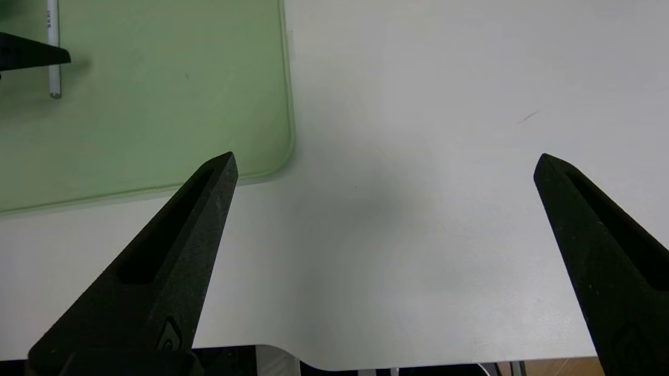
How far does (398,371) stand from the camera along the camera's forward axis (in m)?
0.321

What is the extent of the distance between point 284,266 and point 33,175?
0.289 metres

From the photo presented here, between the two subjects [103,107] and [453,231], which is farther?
[103,107]

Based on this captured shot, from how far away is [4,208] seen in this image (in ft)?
1.372

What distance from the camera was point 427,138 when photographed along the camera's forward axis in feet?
1.079

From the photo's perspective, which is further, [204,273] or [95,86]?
[95,86]

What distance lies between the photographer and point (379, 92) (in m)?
0.343

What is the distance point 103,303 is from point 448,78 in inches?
12.45

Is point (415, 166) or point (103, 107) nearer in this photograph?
point (415, 166)

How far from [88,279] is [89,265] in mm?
13

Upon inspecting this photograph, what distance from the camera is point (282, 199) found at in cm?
35.2

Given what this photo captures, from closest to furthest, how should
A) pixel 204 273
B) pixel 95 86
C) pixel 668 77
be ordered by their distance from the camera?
pixel 204 273
pixel 668 77
pixel 95 86

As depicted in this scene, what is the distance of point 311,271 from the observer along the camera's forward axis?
33.8cm

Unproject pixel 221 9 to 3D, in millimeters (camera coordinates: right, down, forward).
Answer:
(-112, -177, 388)

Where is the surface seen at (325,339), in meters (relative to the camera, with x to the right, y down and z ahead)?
(-0.007, 0.127, 0.329)

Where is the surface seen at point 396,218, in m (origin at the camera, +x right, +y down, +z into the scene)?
(0.053, 0.026, 0.327)

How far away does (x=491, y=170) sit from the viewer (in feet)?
1.030

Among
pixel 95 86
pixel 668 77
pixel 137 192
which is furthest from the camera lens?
pixel 95 86

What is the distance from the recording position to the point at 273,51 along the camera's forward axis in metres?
0.370

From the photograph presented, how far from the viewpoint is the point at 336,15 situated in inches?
14.23

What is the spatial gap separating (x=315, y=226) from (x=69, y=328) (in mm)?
276

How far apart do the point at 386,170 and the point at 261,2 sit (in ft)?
0.680

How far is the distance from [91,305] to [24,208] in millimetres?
436
